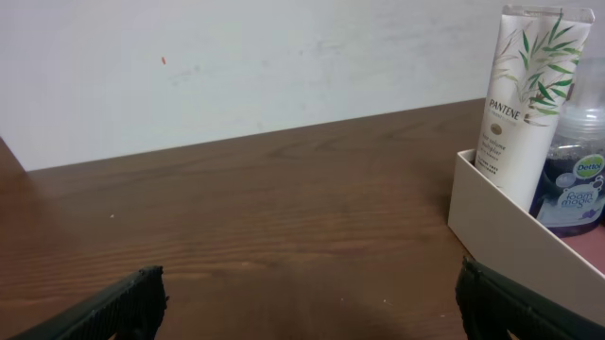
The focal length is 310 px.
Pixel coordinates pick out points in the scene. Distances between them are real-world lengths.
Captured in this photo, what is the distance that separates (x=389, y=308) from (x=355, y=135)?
34.6 cm

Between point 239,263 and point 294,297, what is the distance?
79mm

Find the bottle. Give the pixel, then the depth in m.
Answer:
(576,170), 0.257 m

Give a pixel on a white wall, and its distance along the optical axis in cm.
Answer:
[237,57], 54.7 cm

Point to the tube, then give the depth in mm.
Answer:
(525, 90), 215 mm

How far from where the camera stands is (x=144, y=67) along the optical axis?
1.788ft

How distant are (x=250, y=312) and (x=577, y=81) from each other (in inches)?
13.14

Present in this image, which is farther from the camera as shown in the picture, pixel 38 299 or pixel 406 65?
pixel 406 65

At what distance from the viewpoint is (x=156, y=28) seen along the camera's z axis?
51.4 cm

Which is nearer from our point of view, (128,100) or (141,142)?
(128,100)

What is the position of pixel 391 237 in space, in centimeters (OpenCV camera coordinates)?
(9.4, 7.2, 33.3)

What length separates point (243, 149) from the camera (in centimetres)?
57.3

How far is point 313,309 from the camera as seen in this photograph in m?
0.272

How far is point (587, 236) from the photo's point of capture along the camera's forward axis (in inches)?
11.55

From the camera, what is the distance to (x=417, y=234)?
330mm

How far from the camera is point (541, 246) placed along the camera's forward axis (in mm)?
198

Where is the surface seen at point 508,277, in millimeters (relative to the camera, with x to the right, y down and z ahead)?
(161, 84, 242)

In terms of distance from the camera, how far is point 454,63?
0.577 metres

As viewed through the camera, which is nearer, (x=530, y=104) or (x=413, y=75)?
(x=530, y=104)

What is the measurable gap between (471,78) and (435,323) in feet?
1.683
